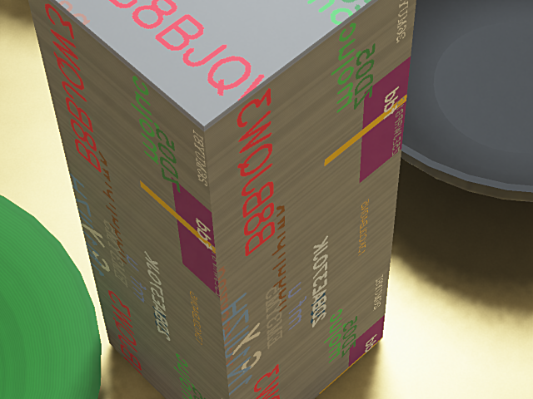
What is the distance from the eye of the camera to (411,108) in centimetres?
61.1

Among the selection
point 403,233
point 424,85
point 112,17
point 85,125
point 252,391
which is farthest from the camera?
point 424,85

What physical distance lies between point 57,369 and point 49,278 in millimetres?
40

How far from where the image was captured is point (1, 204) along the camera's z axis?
575mm

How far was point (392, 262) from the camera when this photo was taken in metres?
0.57

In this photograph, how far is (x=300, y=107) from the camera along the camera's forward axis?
383mm

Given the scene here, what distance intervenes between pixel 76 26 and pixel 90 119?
4.3 cm

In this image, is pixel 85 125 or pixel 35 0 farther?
pixel 85 125

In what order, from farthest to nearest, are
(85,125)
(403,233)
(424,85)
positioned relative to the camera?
(424,85)
(403,233)
(85,125)

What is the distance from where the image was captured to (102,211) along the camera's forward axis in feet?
1.50

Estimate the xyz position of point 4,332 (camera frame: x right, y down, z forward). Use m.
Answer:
(-0.102, 0.052, 0.553)

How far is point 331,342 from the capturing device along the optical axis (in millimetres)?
515

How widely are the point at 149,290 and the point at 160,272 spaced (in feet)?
0.07

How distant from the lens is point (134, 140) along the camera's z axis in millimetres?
395

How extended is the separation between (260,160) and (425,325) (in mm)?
194

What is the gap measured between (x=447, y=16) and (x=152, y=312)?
0.761 feet

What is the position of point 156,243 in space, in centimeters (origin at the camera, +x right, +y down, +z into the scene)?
(-3.4, 1.3, 43.6)

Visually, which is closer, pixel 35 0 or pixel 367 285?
pixel 35 0

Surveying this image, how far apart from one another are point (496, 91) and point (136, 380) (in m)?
0.20

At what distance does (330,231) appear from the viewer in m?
0.45

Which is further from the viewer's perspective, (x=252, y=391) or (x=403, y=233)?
(x=403, y=233)

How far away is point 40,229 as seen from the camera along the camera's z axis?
568mm

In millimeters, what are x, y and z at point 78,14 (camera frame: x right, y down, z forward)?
(-50, -49, 375)
